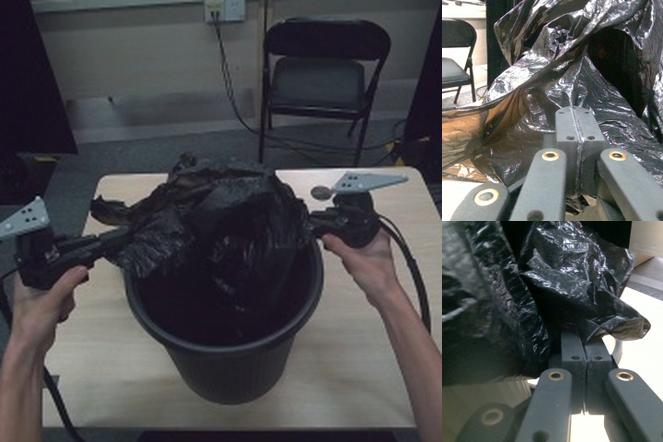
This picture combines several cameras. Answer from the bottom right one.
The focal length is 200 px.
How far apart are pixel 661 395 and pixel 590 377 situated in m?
0.268

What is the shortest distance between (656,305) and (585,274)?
15.83 inches

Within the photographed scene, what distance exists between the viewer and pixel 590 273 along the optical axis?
111 millimetres

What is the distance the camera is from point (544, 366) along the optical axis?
0.095 meters

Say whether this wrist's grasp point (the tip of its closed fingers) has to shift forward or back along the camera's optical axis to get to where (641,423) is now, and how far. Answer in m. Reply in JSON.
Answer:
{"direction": "back", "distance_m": 0.064}

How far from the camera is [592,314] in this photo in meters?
0.096

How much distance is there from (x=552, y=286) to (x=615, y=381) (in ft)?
0.174

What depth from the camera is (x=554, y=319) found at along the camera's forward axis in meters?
0.105

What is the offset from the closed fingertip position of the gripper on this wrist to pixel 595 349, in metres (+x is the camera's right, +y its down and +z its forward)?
(0.005, 0.001, -0.026)

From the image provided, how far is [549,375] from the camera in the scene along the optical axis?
0.069 m

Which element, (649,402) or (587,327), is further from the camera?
(587,327)

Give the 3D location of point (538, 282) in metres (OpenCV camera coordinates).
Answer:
(-0.007, -0.024, 0.097)

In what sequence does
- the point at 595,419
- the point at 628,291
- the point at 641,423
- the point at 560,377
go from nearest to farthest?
the point at 641,423 < the point at 560,377 < the point at 595,419 < the point at 628,291

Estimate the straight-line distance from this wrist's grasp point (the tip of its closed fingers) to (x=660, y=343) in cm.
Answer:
31.2

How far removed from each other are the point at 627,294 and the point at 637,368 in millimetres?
237

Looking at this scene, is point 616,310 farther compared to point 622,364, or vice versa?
point 622,364

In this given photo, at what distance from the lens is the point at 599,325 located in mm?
93

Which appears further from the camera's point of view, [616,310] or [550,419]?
[616,310]

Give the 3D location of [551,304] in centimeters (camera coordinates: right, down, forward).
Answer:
(-0.1, -1.3, 9.9)

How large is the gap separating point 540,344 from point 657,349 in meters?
0.324

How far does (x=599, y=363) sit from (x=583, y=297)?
0.109 feet

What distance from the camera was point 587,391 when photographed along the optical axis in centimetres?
7.9

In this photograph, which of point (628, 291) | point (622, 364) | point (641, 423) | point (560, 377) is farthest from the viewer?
point (628, 291)

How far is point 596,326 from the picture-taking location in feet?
0.305

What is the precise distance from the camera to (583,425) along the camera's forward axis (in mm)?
278

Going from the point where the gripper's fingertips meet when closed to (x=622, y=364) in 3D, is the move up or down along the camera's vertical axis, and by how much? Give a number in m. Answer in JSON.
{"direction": "down", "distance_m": 0.051}

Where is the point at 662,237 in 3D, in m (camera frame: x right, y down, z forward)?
(0.821, -0.704, 1.444)
